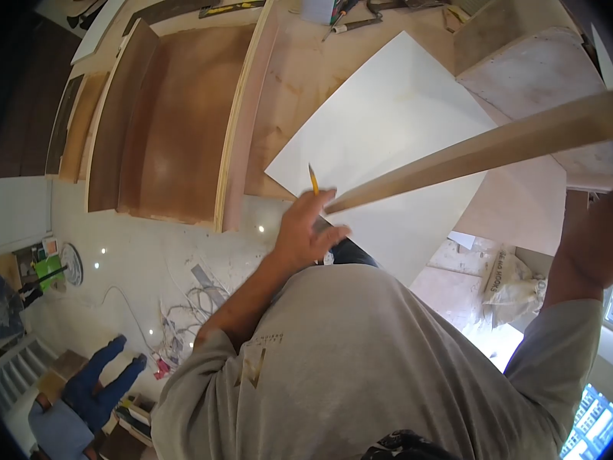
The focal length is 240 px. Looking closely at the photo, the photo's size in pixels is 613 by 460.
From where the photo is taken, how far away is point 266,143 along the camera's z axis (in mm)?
560

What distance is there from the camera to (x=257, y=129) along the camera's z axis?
1.805ft

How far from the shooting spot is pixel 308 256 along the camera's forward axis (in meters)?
0.36

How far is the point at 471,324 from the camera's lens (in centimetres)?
156.1

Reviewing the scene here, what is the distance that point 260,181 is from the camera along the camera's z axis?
57.8 cm

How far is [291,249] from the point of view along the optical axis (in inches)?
14.15

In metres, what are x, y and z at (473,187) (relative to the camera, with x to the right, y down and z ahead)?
(0.508, -0.133, 0.578)

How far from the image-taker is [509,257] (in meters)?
1.41

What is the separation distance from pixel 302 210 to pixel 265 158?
0.885 ft

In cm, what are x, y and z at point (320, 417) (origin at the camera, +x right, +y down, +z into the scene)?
(1.0, 15.0, 14.4)

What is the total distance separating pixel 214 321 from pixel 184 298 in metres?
1.28

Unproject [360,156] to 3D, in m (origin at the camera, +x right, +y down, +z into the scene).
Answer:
(0.137, -0.185, 0.566)

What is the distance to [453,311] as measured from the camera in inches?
57.97

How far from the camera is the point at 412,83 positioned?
0.54 meters
